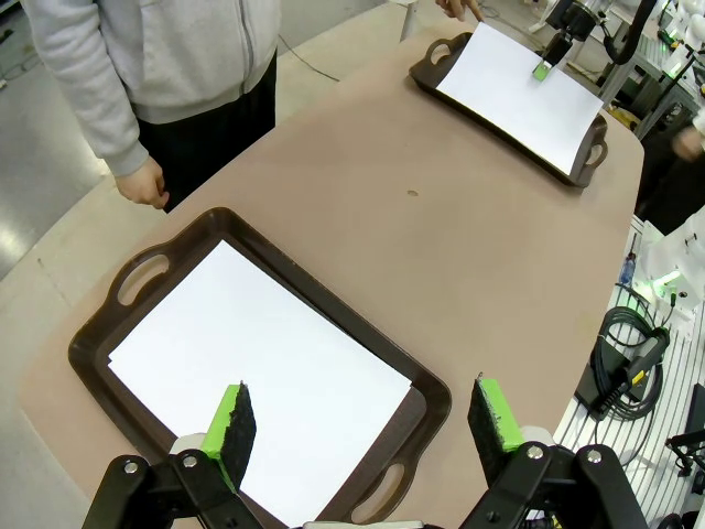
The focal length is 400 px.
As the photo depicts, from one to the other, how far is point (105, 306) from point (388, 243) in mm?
382

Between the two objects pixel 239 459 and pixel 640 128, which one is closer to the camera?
pixel 239 459

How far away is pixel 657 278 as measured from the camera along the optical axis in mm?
730

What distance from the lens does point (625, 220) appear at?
64.0 cm

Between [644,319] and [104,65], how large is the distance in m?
1.099

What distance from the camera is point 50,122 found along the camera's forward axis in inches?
60.85

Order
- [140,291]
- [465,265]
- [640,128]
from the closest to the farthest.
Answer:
[140,291] → [465,265] → [640,128]

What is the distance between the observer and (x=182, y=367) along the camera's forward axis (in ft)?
1.395

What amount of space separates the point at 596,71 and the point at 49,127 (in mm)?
3831

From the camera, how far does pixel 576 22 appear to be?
20.57 inches

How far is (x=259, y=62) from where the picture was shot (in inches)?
22.85

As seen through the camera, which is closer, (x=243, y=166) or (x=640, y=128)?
(x=243, y=166)

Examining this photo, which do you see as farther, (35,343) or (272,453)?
(35,343)

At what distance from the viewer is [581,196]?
640mm

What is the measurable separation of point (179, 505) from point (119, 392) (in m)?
0.394

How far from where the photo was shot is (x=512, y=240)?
22.47 inches

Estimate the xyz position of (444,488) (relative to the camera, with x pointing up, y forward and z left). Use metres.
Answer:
(-0.241, 0.414, -0.100)

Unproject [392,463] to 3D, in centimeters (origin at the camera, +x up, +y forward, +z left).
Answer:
(-20.5, 41.6, -3.8)

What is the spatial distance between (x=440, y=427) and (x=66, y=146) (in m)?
2.044

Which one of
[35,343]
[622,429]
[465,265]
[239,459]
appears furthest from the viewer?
[35,343]

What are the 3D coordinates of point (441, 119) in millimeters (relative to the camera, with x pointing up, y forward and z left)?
(290, 660, -147)

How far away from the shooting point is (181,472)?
0.088 metres

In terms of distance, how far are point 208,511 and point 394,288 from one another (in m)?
0.443
